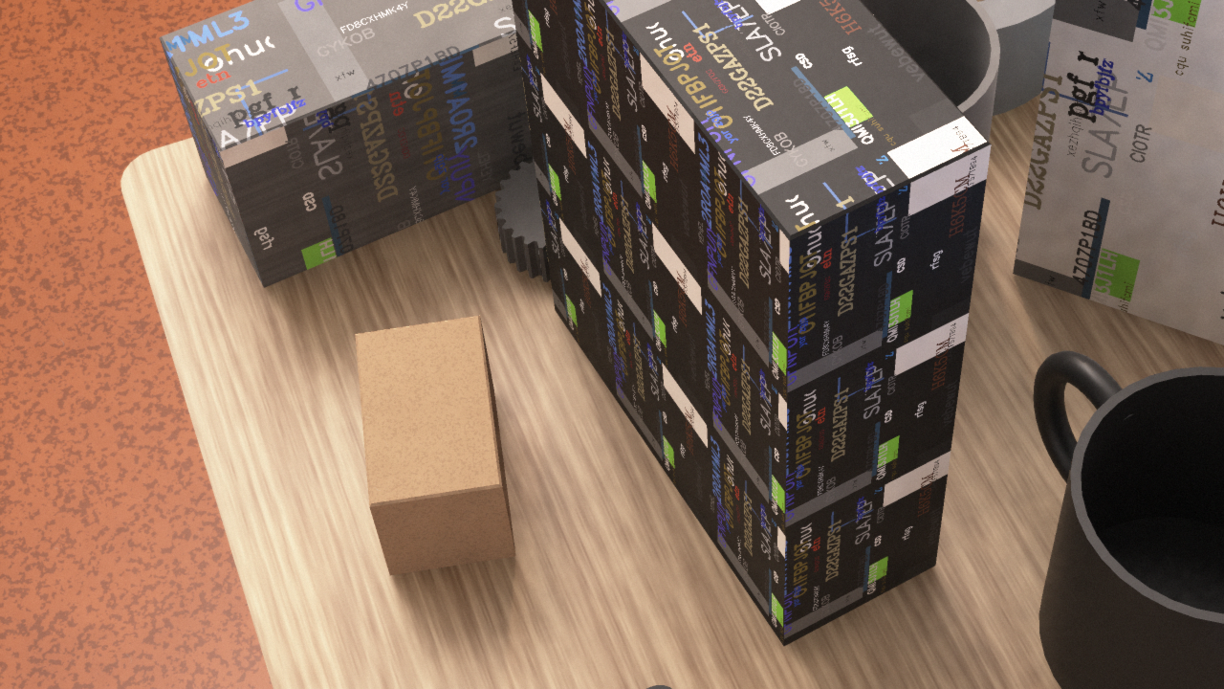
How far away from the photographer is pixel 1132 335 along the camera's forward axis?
0.727 metres

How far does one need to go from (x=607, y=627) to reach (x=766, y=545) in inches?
2.81

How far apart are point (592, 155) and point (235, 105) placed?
0.160m

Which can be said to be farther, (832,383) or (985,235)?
(985,235)

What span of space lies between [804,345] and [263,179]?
26.1 cm

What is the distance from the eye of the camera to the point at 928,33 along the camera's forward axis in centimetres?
72.0

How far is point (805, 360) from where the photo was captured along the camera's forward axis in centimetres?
53.9

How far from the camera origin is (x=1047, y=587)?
2.109 feet

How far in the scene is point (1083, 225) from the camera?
70.7cm

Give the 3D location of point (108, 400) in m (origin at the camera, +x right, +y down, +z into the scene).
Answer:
(-0.393, 0.044, 1.602)

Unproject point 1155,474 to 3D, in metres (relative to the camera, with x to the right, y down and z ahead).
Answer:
(0.174, 0.041, 0.656)

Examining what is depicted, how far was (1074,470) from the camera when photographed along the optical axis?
0.596m

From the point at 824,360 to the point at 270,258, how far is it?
0.915 feet

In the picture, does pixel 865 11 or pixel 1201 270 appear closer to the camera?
pixel 865 11

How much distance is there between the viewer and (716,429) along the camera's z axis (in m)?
0.623

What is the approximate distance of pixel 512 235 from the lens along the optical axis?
74.5cm
